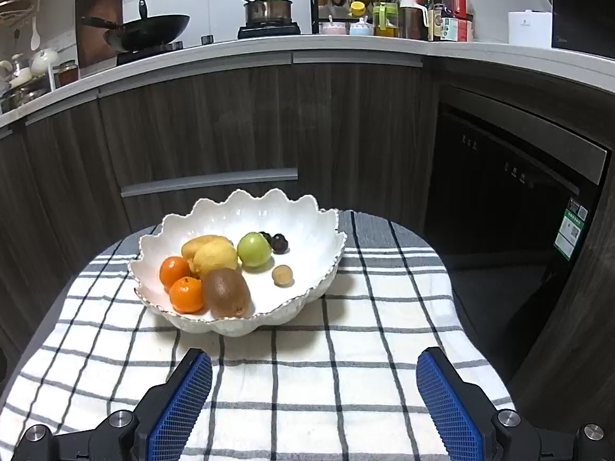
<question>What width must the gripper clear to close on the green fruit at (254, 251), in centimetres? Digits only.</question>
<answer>4.3</answer>
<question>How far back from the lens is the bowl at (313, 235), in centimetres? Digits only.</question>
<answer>46.9</answer>
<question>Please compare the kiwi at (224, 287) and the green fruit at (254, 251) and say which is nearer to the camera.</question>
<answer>kiwi</answer>
